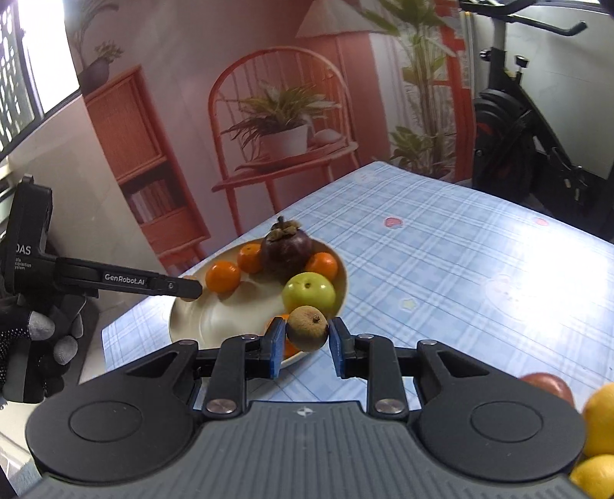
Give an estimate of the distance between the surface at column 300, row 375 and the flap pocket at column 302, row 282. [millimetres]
I can't spot any flap pocket.
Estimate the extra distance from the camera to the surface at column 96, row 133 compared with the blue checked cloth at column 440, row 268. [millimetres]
Looks like 320 mm.
